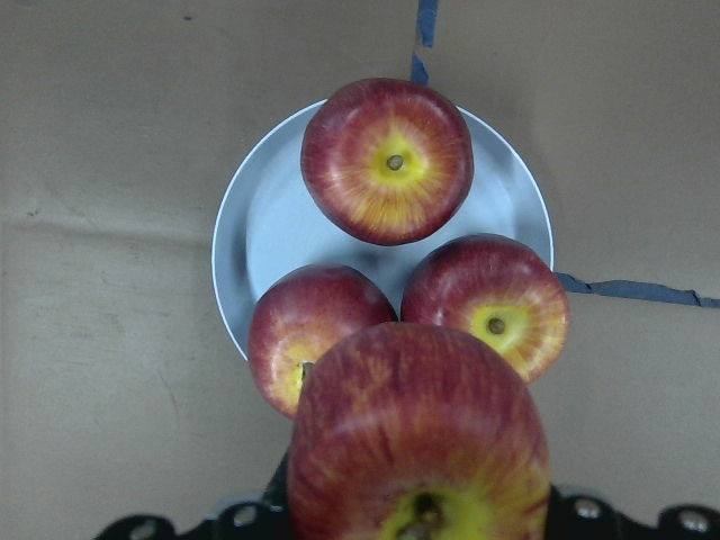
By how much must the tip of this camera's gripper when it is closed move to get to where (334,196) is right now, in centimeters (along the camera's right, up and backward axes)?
(-2.5, 9.0, -6.3)

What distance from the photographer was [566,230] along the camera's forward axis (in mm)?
292

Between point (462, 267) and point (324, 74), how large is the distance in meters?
0.132

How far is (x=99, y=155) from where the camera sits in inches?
11.50

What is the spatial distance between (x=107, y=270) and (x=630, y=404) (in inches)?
12.59

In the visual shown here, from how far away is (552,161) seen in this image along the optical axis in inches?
11.23

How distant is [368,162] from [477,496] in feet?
0.480

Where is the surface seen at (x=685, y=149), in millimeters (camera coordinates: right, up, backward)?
(174, 64, -282)

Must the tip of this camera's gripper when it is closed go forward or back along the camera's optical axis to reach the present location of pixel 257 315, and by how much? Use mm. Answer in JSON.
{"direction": "forward", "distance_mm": 92}

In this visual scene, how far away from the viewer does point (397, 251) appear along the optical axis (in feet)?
0.946

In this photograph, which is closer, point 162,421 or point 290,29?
point 290,29

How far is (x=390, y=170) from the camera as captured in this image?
8.64 inches

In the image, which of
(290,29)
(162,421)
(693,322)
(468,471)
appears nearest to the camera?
(468,471)

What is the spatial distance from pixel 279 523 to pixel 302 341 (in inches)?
5.02

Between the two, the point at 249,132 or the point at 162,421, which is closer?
the point at 249,132

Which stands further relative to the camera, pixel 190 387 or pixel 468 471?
pixel 190 387

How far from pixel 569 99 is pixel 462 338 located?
0.208 m

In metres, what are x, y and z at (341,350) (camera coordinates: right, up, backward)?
(-0.006, -0.020, -0.123)

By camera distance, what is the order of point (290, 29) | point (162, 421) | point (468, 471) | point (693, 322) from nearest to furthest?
point (468, 471) → point (290, 29) → point (693, 322) → point (162, 421)

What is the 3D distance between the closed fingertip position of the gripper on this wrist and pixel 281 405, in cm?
9.6

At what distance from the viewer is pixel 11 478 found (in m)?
0.332

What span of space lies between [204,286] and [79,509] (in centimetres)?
17.4

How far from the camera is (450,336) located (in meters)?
0.122

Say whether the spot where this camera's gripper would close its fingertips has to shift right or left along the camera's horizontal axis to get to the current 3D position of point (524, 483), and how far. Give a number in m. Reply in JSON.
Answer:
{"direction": "right", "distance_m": 0.021}

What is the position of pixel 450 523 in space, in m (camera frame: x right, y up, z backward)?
(0.017, -0.052, -0.106)

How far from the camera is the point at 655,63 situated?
0.901 feet

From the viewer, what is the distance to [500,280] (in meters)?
0.229
